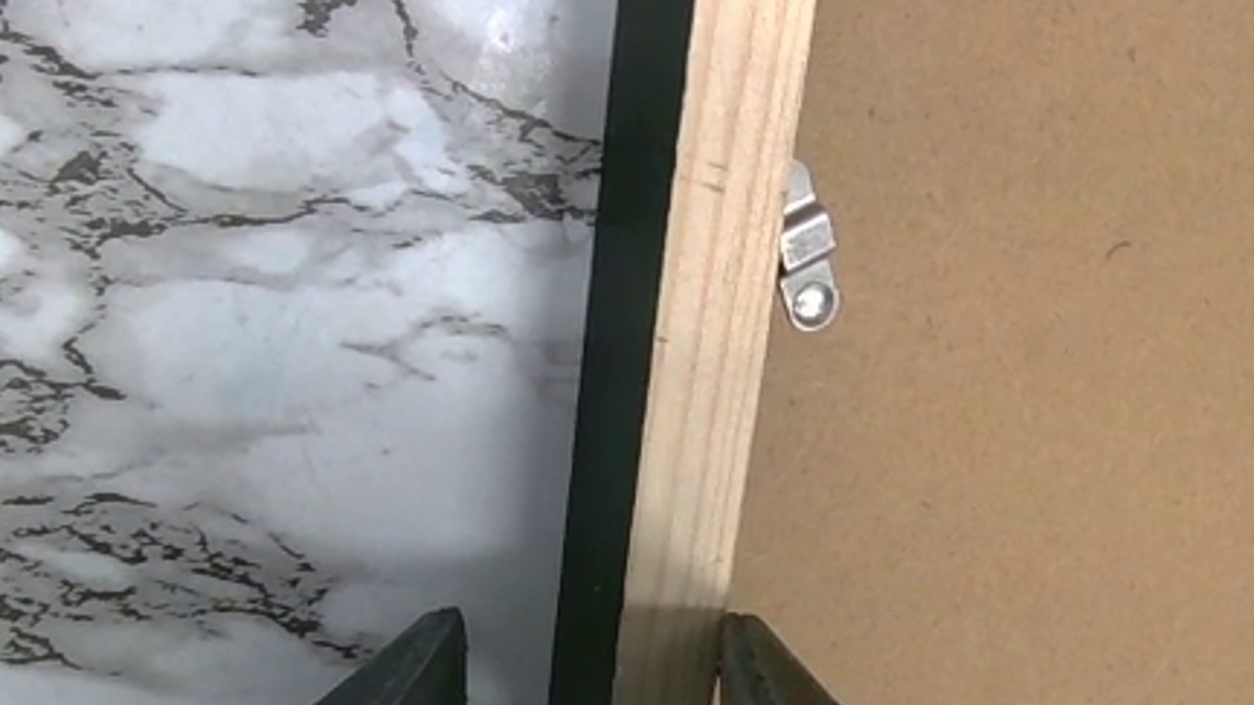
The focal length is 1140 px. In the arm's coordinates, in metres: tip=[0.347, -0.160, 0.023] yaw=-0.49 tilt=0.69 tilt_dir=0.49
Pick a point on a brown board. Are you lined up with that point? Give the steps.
Brown board: at (1153, 308)
Going straight down, the gripper lands at: (588, 640)
Offset right in the image ≈ 0.093 m
Offset up in the image ≈ 0.037 m
Image right, in the arm's axes = (cos(yaw), sin(yaw)) = (cos(-0.49), sin(-0.49)) = (0.882, -0.471)
Image up, in the arm's axes = (-sin(yaw), cos(yaw)) = (0.471, 0.882)
Move = offset right × image right + offset up × image up = 0.093 × (0.882, -0.471) + 0.037 × (0.471, 0.882) = (0.099, -0.011) m
Goal = tip + move = (0.347, -0.160) + (0.099, -0.011) = (0.446, -0.171) m
Distance to move = √(0.099² + (-0.011)²) = 0.100 m
Lined up (within 0.02 m)? 0.100 ≥ 0.02, so no
